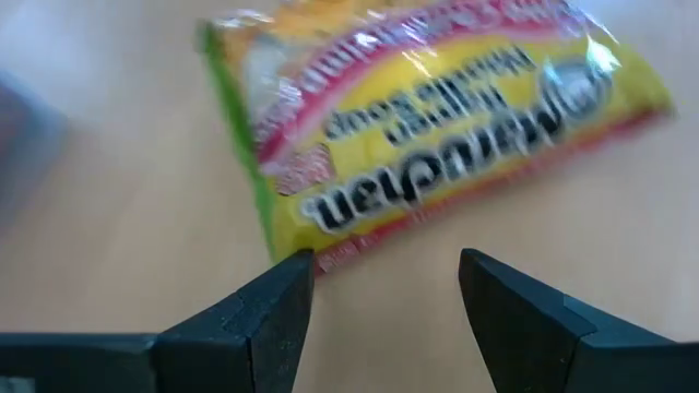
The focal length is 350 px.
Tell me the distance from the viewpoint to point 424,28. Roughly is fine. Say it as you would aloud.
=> one hundred twenty-five millimetres
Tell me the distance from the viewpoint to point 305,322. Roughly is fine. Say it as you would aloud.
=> ninety-three millimetres
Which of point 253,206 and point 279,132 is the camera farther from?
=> point 253,206
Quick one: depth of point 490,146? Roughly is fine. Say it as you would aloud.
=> one hundred sixteen millimetres
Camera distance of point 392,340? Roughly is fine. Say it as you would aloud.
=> one hundred seventeen millimetres
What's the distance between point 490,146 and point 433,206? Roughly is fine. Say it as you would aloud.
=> twenty-seven millimetres
